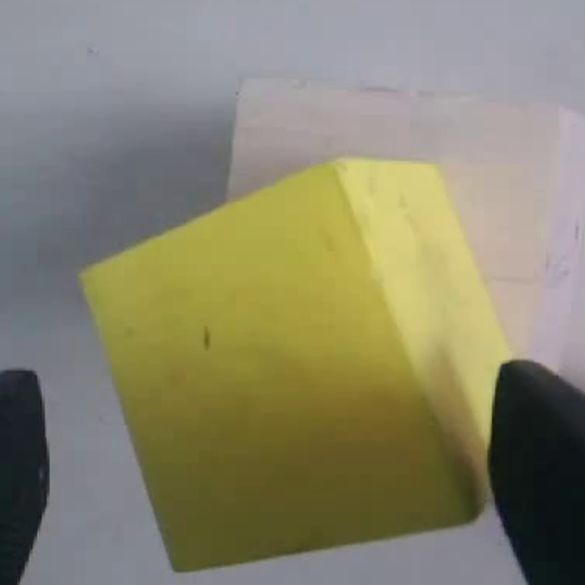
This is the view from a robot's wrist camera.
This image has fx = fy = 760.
The yellow cube: how wide?
Answer: 78 mm.
